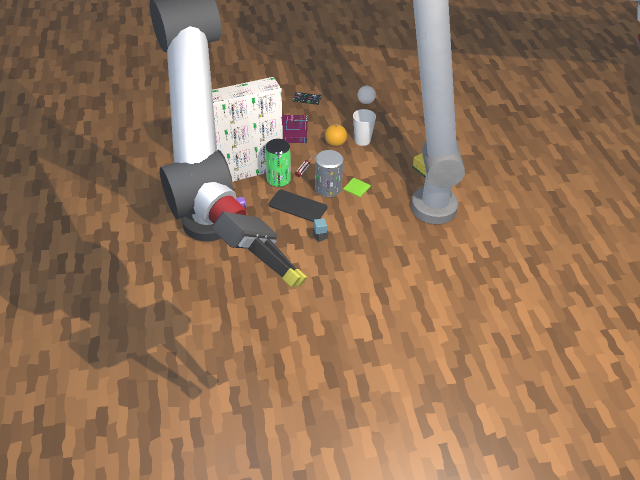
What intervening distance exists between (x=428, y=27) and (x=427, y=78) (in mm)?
128

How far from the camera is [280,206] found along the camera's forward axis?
185.0 centimetres

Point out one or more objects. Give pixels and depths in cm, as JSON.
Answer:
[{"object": "ball", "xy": [366, 94], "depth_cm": 216.0}, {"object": "box", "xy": [247, 124], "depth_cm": 181.4}]

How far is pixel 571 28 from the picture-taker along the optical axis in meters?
2.569

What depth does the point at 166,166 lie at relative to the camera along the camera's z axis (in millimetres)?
1298

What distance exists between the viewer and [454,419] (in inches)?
56.17

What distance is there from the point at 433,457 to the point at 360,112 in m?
1.045

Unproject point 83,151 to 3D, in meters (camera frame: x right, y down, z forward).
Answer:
(-0.683, -0.256, 2.006)

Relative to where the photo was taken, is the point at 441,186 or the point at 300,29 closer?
the point at 441,186

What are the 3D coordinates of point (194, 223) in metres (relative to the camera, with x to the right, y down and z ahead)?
(-0.318, -0.042, 1.760)

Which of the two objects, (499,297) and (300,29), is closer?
(499,297)

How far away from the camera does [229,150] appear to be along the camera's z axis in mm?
1849

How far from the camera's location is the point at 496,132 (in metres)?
2.113

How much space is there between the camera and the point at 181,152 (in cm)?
130.5

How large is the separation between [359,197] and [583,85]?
95.5 centimetres

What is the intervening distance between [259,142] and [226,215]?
2.243 ft

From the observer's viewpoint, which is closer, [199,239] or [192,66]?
[192,66]

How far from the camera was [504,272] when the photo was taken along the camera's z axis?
67.46 inches
